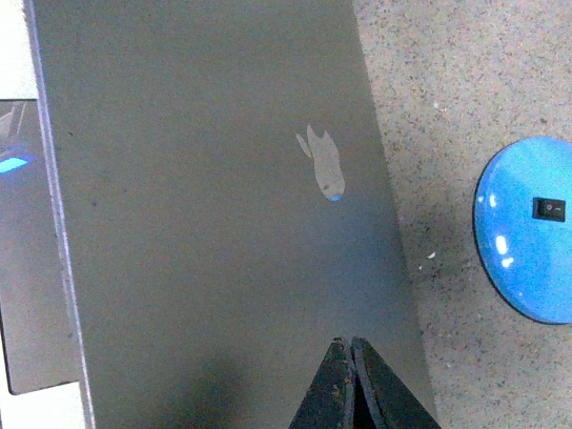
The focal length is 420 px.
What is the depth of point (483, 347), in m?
0.278
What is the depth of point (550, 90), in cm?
33.7
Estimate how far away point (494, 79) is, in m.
0.317
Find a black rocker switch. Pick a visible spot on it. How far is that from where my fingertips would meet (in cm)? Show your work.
Where the fingertips would meet: pixel (337, 351), depth ≈ 10.0 cm
Black rocker switch: pixel (549, 208), depth ≈ 27.1 cm
Ahead = object depth − fingertip depth = 27.1 − 10.0 = 17.1 cm
Right of the fingertips ≈ 15.2 cm
Down from the fingertips ≈ -5.4 cm
Straight-line distance = √(ahead² + right² + down²) = √(17.1² + 15.2² + (-5.4)²) = 23.5 cm
